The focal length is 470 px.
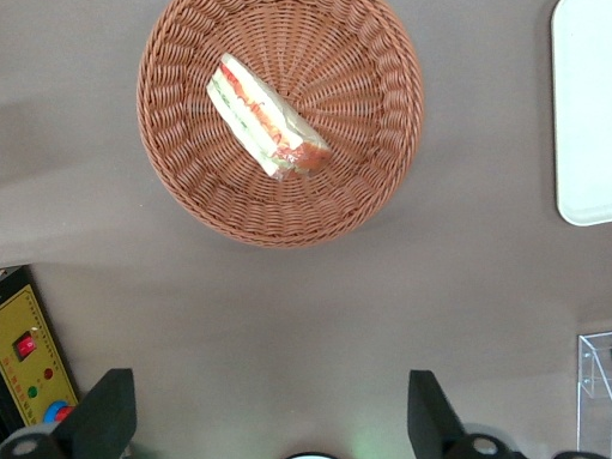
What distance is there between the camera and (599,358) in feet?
2.01

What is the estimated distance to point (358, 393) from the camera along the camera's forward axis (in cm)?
64.6

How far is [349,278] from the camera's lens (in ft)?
1.94

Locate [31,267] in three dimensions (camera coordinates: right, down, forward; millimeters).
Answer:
(-355, 50, 600)

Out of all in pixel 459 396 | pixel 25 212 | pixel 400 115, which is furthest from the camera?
pixel 459 396

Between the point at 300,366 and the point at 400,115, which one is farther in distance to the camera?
the point at 300,366

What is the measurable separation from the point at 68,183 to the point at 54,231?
0.07 meters

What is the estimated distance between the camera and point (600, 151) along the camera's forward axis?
0.53m

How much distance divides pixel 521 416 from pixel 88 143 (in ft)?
2.22

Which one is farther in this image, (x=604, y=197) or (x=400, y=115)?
(x=604, y=197)

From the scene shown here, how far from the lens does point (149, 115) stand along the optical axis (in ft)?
1.58

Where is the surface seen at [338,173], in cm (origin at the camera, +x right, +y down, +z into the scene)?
(3.7, -6.4, 53.2)

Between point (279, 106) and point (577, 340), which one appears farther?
point (577, 340)

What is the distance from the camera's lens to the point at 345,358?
0.63 metres

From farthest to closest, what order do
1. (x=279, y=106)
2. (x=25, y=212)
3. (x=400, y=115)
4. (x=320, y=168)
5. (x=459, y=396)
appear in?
(x=459, y=396) > (x=25, y=212) > (x=320, y=168) > (x=400, y=115) > (x=279, y=106)

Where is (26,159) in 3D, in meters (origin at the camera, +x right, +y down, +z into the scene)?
(-0.334, -0.083, 0.555)

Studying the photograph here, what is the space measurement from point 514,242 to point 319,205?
0.25 meters

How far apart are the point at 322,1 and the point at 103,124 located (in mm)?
283

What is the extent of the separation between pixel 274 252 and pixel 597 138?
0.40 metres

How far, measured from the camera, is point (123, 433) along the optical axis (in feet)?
0.46

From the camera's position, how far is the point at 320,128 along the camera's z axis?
0.51 meters

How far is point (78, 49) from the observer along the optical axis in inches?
20.19

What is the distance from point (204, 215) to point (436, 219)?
27.4 cm
